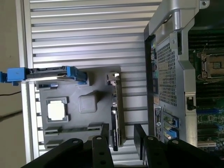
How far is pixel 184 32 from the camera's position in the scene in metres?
0.212

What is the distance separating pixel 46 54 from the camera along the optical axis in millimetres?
369

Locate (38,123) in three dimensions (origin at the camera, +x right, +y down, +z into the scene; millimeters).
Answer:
(-197, 103, 369)

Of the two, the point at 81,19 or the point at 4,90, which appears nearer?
the point at 81,19

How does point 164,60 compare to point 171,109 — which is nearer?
point 171,109

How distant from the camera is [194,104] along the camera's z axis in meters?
0.200

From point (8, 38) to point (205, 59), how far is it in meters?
1.507

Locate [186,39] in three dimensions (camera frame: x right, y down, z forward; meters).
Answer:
(0.116, -0.072, 0.213)

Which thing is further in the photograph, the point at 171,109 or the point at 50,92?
the point at 50,92

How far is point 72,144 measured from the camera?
97 millimetres

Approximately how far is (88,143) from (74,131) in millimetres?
260

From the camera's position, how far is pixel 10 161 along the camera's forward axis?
4.104 feet

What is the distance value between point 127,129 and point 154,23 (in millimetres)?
266

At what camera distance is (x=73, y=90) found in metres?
0.361

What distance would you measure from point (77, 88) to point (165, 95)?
0.704ft

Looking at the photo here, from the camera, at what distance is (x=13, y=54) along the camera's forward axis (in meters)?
1.230

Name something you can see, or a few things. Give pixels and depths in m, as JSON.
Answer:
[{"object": "thin dark strip", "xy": [116, 116], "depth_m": 0.291}]

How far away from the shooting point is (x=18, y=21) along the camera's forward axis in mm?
365
